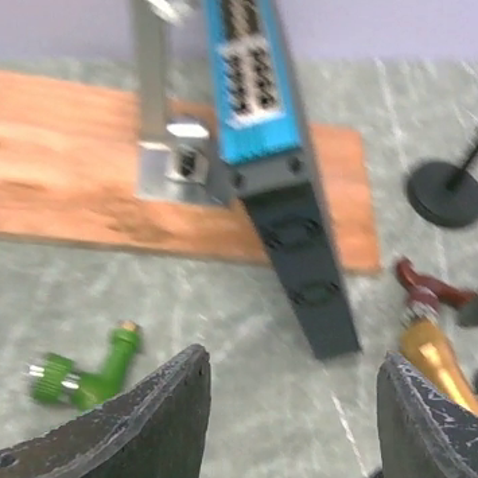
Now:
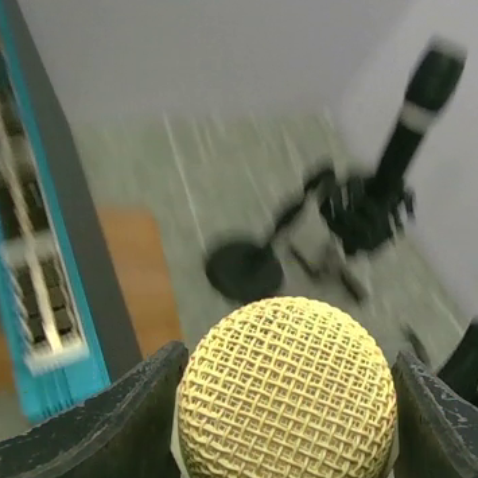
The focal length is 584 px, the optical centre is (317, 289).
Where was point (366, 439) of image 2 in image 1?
moved
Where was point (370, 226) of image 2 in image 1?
out of view
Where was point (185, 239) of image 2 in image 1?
[388, 160]
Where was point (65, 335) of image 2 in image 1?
[266, 103]
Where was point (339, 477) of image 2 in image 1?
moved
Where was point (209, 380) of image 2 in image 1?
moved
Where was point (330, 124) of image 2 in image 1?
out of view
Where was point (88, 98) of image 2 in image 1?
[310, 33]
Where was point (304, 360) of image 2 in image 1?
out of view
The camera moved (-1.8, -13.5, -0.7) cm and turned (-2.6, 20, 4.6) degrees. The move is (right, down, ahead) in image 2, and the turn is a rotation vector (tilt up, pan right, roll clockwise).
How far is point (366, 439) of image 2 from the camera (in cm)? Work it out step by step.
In image 1: it moved, so can't triangulate
Estimated depth ~ 11.6 cm
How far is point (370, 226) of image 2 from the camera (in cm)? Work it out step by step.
In image 1: out of view, so can't triangulate
Estimated depth ~ 59.3 cm
